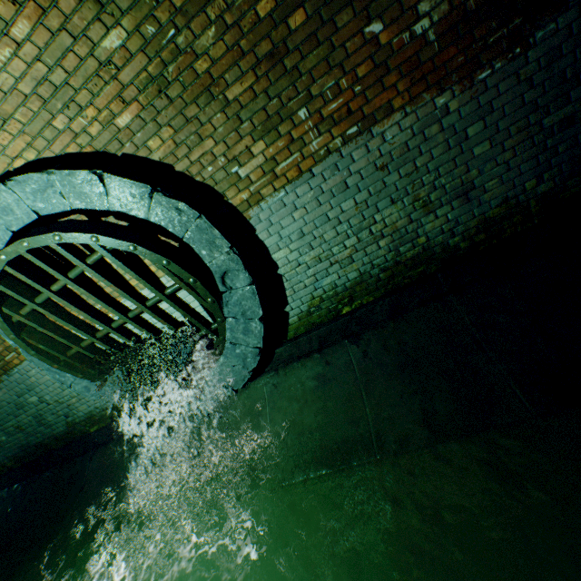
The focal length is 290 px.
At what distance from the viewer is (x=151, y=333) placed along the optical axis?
141 inches

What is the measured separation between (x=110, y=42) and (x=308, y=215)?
2050 mm

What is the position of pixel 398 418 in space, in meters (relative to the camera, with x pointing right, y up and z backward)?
(1.02, -1.20, -2.72)

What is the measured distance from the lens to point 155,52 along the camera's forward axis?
2.24m

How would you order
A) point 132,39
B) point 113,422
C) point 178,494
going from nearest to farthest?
point 132,39, point 178,494, point 113,422

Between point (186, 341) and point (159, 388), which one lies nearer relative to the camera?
point (186, 341)

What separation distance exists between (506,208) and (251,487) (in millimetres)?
3855

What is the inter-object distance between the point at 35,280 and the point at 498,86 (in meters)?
4.68

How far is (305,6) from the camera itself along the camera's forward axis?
2170 mm

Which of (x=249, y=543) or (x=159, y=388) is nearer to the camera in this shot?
(x=249, y=543)

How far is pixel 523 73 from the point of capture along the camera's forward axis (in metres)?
2.37

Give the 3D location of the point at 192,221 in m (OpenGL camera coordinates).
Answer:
(-0.96, 0.68, -2.87)

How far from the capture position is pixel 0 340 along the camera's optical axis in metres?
4.21

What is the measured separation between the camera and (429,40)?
7.53 ft

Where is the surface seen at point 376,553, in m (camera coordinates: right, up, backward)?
(0.63, -1.94, -2.14)

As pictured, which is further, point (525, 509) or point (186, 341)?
point (186, 341)

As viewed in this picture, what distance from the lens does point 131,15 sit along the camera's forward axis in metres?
2.05

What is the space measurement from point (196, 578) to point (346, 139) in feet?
14.3

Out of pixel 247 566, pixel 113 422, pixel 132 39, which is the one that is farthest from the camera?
pixel 113 422

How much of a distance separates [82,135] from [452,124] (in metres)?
3.29

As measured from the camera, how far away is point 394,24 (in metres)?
2.25

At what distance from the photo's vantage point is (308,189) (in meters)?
2.92

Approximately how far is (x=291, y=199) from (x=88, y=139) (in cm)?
191
